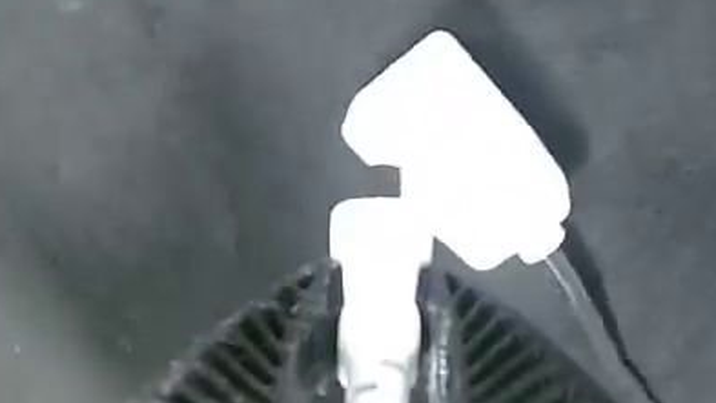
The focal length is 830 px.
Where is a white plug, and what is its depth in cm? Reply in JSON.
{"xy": [485, 185], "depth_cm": 18.6}
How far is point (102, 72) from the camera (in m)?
0.21
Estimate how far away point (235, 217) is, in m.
0.22
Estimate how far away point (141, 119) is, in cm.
21.1
